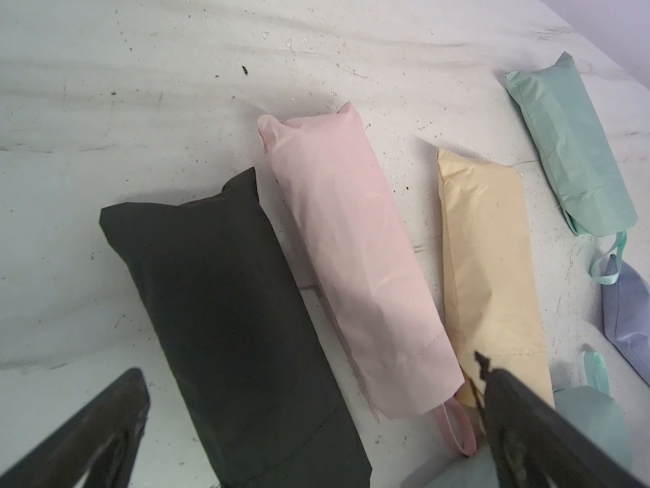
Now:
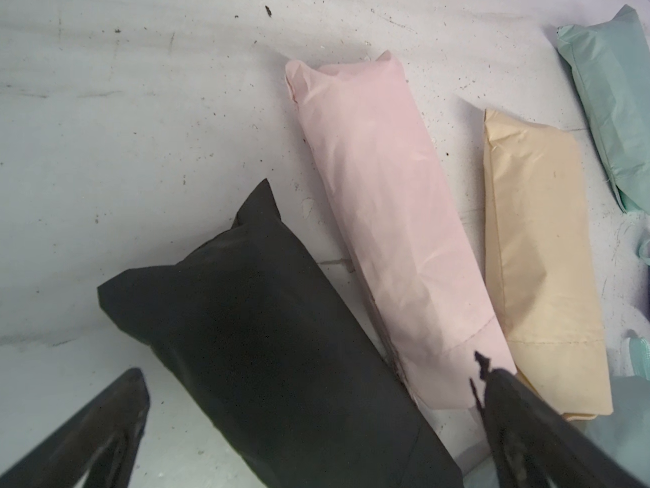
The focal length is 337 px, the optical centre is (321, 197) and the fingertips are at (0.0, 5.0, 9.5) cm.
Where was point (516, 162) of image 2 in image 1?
[464, 194]
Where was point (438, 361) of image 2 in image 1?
[393, 374]
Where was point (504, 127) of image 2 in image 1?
[453, 164]
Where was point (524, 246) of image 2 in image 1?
[473, 269]
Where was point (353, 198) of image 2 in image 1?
[315, 232]
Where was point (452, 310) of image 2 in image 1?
[404, 327]
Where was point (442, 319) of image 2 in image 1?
[395, 336]
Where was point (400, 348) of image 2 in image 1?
[360, 363]
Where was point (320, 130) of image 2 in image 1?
[287, 174]
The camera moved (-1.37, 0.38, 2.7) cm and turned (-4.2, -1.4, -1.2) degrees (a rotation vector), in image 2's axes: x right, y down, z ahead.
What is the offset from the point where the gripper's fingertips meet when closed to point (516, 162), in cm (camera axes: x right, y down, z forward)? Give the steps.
In image 1: (464, 194)
Lens distortion: small
Corrected for the turn = (464, 194) rotated by (4.2, 1.4, 1.2) degrees = (475, 172)
Shift in x = 475 − 516 = -41 px
Pixels from centre = 475 − 321 = 154 px
Depth = (focal length × move right − pixels from centre × move ahead) / shift = (337 × (-1.37) − 154 × 2.7) / (-41) = (-461.69 − 415.8) / (-41) = -877.49 / (-41) = 21.4 cm
Right of the camera = (x − centre x) × depth / focal length = (516 − 321) × 21.4 / 337 = 12.4 cm
Down from the camera = (y − centre y) × depth / focal length = (162 − 197) × 21.4 / 337 = -2.2 cm
From the fingertips = (right, down, depth) − fingertips = (12.4, -2.2, 21.4) − (0.0, 5.0, 9.5) = (12.4, -7.2, 11.9) cm
Would closing now pinch that exact spot? no
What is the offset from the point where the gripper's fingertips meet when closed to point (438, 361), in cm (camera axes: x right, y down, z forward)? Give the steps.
In image 1: (393, 374)
Lens distortion: small
Corrected for the turn = (393, 374) rotated by (4.2, 1.4, 1.2) degrees = (396, 346)
Shift in x = 396 − 438 = -42 px
Pixels from centre = 396 − 321 = 75 px
Depth = (focal length × move right − pixels from centre × move ahead) / shift = (337 × (-1.37) − 75 × 2.7) / (-42) = (-461.69 − 202.5) / (-42) = -664.19 / (-42) = 15.8 cm
Right of the camera ≈ 5.5 cm
Down from the camera ≈ 7.2 cm
From the fingertips = (right, down, depth) − fingertips = (5.5, 7.2, 15.8) − (0.0, 5.0, 9.5) = (5.5, 2.2, 6.3) cm
Would closing now pinch that exact spot? no
